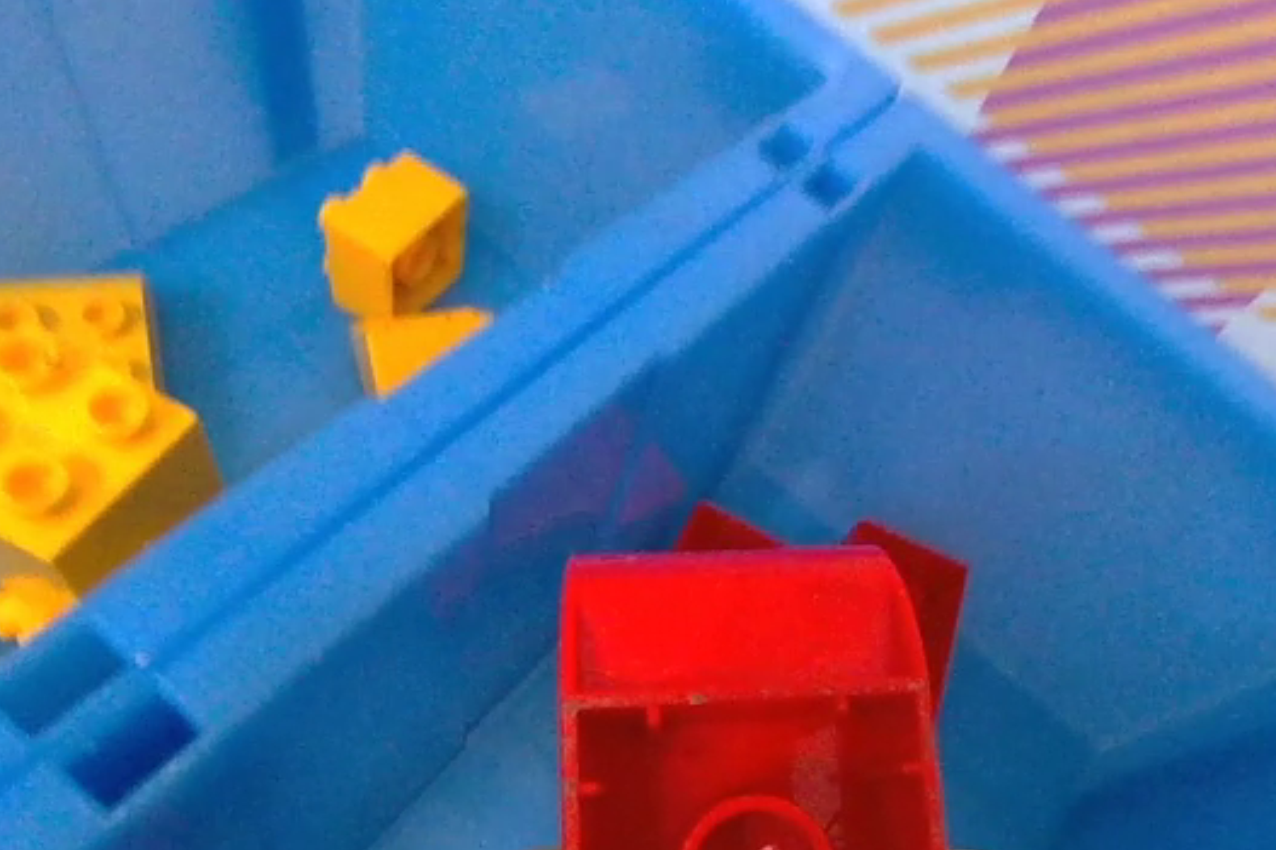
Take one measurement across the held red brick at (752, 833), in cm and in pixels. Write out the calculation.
Actual size ≈ 3.1 cm
Endpoints: (562, 833), (943, 833)
Apparent size = 943 − 562 = 381 px
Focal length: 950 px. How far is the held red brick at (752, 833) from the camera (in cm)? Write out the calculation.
Distance = focal length × actual size ÷ apparent size = 950 × 3.1 ÷ 381 = 7.7 cm
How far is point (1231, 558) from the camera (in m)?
0.196
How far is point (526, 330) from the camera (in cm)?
13.4
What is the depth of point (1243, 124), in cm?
22.0
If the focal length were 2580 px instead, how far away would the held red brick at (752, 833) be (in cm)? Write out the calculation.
Distance = focal length × actual size ÷ apparent size = 2580 × 3.1 ÷ 381 = 21.0 cm
